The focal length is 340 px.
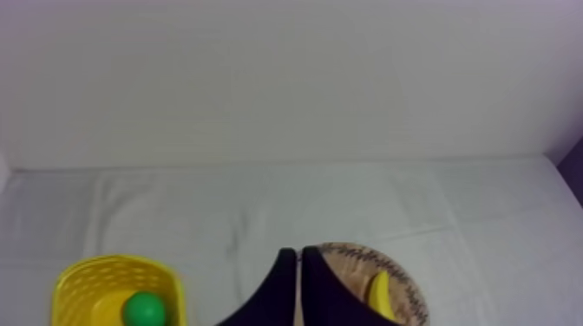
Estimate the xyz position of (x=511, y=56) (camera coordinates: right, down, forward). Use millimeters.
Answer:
(492, -244, 604)

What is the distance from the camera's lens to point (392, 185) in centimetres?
77.6

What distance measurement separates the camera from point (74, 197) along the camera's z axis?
1.921ft

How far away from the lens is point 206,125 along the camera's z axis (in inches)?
23.69

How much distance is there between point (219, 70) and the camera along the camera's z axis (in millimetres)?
530

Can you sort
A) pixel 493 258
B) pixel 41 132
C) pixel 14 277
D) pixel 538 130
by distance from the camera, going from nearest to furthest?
pixel 14 277, pixel 41 132, pixel 493 258, pixel 538 130

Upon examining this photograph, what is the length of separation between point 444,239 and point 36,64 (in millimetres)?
876

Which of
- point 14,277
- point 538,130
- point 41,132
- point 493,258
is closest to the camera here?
point 14,277

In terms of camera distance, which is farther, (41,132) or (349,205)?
(349,205)

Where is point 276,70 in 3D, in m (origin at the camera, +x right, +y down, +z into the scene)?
(-0.025, -0.161, 0.552)

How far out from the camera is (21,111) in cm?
47.0

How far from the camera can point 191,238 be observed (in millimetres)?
594

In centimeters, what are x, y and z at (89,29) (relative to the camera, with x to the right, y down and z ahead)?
(-31.0, -20.9, 41.7)

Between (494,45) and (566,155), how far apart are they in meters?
0.77

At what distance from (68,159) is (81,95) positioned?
169 mm

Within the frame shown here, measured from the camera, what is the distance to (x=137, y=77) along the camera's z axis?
50.2cm

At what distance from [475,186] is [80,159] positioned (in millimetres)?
949

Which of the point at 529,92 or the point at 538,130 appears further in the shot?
the point at 538,130

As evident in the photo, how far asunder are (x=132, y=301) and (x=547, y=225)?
3.257 ft

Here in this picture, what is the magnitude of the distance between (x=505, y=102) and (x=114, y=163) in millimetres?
920

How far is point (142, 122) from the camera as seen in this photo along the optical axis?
56.4cm

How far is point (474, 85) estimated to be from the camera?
0.65 metres
